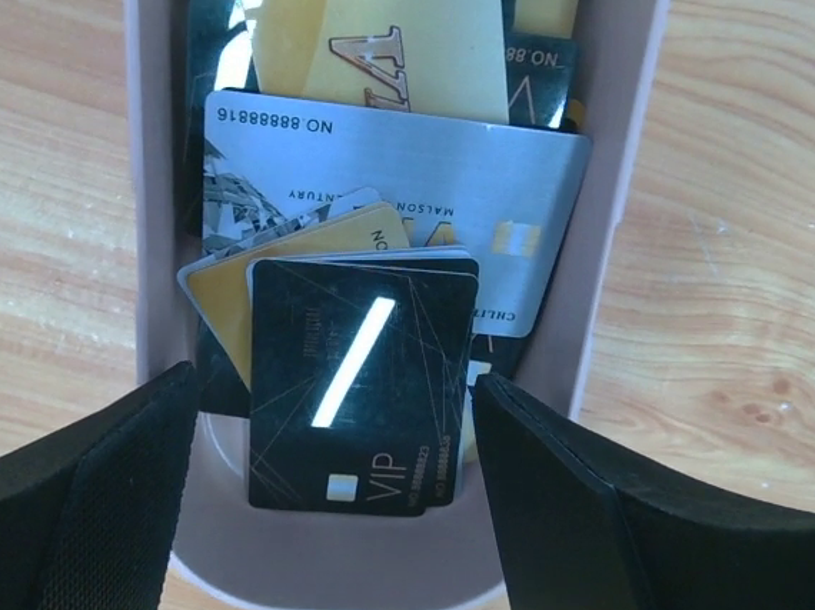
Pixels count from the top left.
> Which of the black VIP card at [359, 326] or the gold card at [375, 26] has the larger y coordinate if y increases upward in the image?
The gold card.
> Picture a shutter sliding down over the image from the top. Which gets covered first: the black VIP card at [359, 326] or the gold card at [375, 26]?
The gold card.
